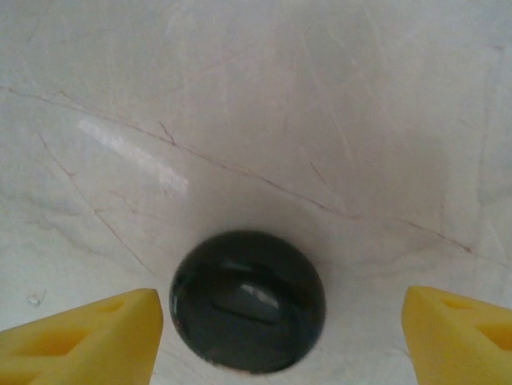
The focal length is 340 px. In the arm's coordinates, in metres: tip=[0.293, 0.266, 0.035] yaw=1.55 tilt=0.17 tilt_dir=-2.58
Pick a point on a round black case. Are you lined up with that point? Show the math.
Round black case: pixel (247, 302)
Where the gripper would land: (282, 292)
Offset right in the picture ~ -0.011 m
Offset up in the picture ~ -0.004 m
Picture right, in the arm's axes = (cos(yaw), sin(yaw)) = (cos(1.55), sin(1.55)) = (0.021, 1.000)
Picture up, in the arm's axes = (-sin(yaw), cos(yaw)) = (-1.000, 0.021)
Move = offset right * picture right + offset up * picture up = -0.011 * (0.021, 1.000) + (-0.004) * (-1.000, 0.021) = (0.004, -0.011) m
New position = tip + move = (0.293, 0.266) + (0.004, -0.011) = (0.297, 0.255) m
Distance to move = sqrt(0.004**2 + (-0.011)**2) = 0.012 m
Lined up (within 0.02 m)? 0.012 < 0.02, so yes
